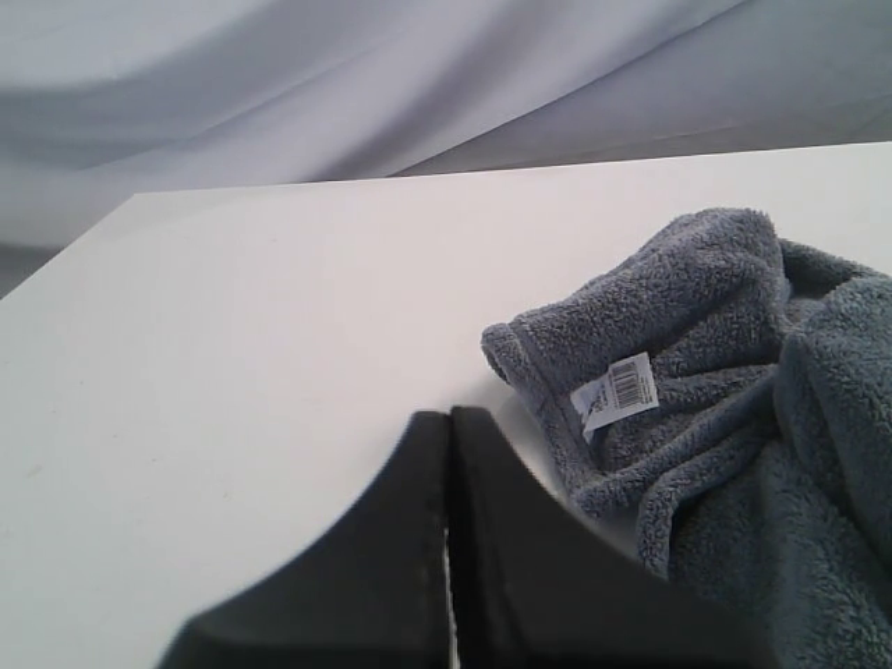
Q: Please report the left/right offset of the grey towel at (x=757, y=473) from the gripper.
A: 11.7 cm right.
Q: What is the depth value of the grey towel at (x=757, y=473)?
A: 26.2 cm.
